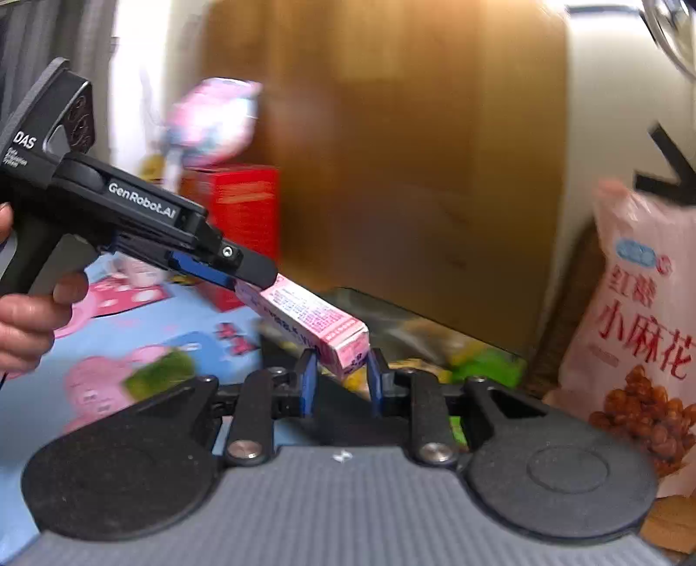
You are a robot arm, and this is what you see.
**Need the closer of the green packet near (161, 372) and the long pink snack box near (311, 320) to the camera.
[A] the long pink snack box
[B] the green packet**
[A]

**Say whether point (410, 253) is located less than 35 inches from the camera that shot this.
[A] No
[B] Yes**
[B]

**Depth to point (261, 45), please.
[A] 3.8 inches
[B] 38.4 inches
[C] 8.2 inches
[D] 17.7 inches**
[D]

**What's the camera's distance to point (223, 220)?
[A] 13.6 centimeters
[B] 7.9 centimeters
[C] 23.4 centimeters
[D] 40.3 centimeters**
[D]

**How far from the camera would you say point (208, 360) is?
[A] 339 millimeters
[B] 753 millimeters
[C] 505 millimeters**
[A]

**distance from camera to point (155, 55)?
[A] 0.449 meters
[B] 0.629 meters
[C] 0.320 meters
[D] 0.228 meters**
[B]

